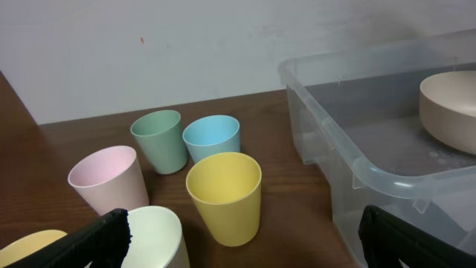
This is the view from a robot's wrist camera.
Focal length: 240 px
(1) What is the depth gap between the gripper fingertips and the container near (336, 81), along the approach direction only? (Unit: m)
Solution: roughly 0.30 metres
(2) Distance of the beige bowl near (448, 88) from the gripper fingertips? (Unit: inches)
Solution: roughly 17 inches
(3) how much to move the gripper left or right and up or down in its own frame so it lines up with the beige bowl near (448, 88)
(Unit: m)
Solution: 0.33 metres to the right, then 0.03 metres down
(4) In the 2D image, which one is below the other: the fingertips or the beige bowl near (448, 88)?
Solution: the fingertips
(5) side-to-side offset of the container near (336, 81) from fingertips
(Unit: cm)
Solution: 15 centimetres to the right
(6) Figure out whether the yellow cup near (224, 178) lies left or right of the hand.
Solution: left
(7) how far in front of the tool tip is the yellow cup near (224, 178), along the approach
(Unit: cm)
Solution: roughly 16 centimetres
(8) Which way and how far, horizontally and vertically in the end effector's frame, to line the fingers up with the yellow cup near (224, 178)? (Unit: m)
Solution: 0.02 metres to the left, then 0.10 metres down
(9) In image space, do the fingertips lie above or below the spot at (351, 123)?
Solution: below
